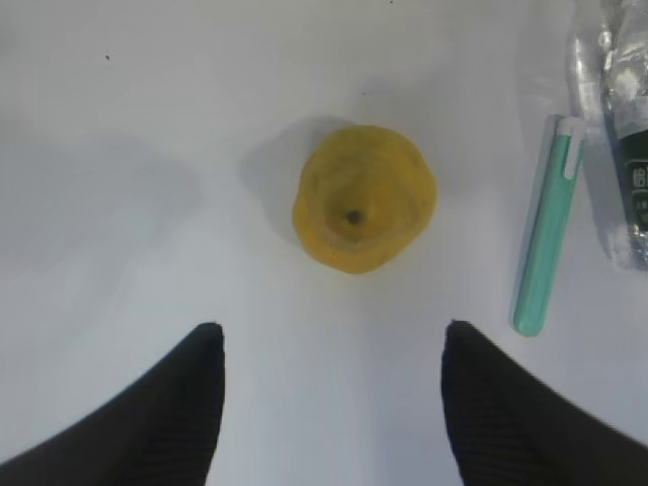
hand lined up w/ the green pen at <559, 184> to within 2in? Nope.
